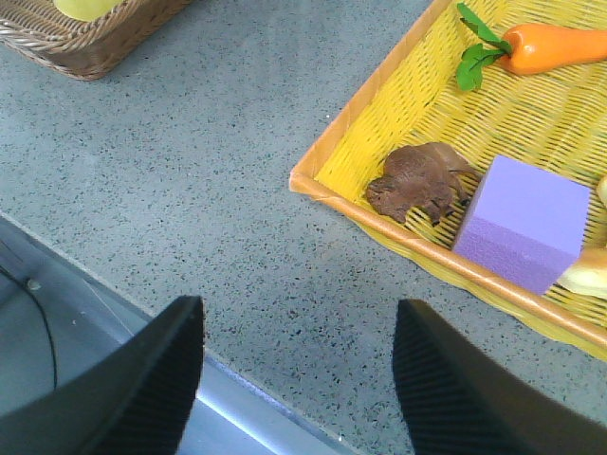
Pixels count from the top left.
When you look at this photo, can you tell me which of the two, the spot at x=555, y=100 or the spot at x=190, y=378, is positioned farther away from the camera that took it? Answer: The spot at x=555, y=100.
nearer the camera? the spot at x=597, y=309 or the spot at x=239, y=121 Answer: The spot at x=597, y=309.
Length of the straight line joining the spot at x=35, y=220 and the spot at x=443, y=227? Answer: 306 millimetres.
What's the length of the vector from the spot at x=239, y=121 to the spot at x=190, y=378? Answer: 340 millimetres.
